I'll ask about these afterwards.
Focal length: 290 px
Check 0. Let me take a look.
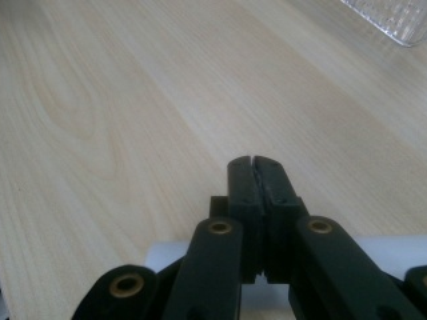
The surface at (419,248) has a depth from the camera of 9.1 cm.
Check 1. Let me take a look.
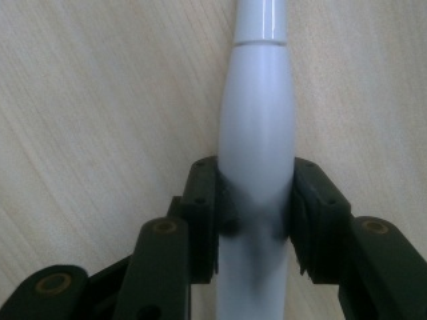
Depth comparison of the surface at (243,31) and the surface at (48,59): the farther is the surface at (48,59).
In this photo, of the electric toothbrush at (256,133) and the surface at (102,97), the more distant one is the surface at (102,97).
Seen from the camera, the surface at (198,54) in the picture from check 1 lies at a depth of 9.8 cm.
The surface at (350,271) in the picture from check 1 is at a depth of 6.9 cm.
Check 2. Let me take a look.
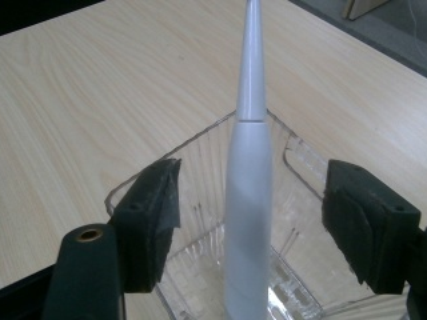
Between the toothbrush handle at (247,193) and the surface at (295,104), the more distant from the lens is the surface at (295,104).
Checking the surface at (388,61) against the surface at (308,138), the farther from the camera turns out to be the surface at (388,61).
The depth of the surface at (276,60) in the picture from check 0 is 17.1 cm.
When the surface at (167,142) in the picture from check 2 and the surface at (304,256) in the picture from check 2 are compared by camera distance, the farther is the surface at (167,142) in the picture from check 2.
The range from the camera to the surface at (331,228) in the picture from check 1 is 7.1 cm.
